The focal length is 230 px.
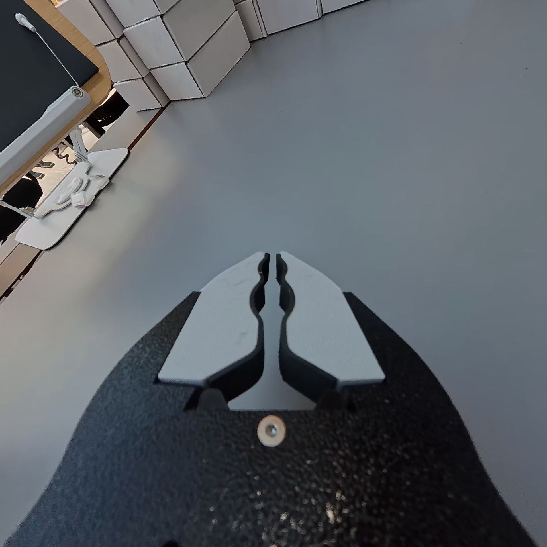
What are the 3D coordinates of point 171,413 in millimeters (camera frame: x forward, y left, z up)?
(55, 25, -34)

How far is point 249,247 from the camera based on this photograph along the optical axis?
0.214 metres

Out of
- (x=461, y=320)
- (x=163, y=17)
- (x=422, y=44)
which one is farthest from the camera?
(x=163, y=17)

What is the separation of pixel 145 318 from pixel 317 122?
0.281 m

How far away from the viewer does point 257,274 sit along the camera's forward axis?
10.4 cm

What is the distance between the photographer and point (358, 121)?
24.0cm

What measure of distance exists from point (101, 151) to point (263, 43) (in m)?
0.389

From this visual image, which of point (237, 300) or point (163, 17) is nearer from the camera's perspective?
point (237, 300)

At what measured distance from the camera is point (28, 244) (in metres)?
0.384

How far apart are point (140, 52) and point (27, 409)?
1.752 ft

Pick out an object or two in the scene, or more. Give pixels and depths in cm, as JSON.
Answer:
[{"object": "white stand", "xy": [73, 189], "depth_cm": 40.0}]

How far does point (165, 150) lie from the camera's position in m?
0.372

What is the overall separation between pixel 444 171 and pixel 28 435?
16.29 inches

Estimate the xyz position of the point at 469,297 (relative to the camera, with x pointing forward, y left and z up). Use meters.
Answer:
(0.135, -0.115, -0.014)

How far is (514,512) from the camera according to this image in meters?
0.095

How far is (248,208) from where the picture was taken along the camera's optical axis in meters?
0.239

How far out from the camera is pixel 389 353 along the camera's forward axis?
0.070 meters

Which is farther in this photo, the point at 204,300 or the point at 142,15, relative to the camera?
the point at 142,15
